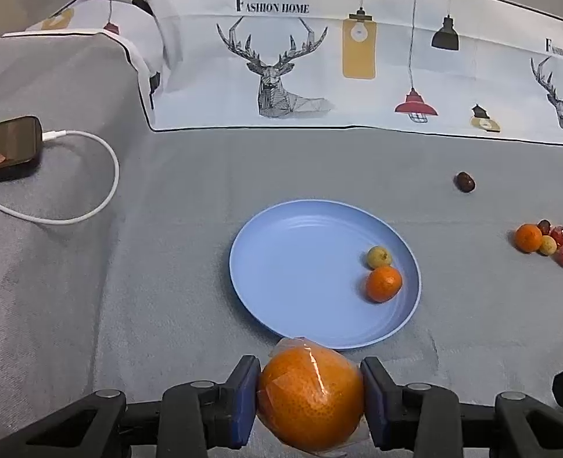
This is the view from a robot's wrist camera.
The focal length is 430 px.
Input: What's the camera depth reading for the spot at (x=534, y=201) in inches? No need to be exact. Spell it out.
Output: Twenty-three inches.
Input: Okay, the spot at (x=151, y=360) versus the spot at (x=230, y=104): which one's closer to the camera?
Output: The spot at (x=151, y=360).
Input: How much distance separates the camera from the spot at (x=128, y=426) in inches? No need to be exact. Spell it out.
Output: Three inches.
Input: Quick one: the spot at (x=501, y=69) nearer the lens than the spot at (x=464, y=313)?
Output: No.
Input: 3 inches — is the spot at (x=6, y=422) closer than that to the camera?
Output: No.
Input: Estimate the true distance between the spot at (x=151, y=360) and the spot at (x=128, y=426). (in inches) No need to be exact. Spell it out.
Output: Twelve inches.
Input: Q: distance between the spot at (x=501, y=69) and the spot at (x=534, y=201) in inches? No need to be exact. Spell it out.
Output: Twelve inches.
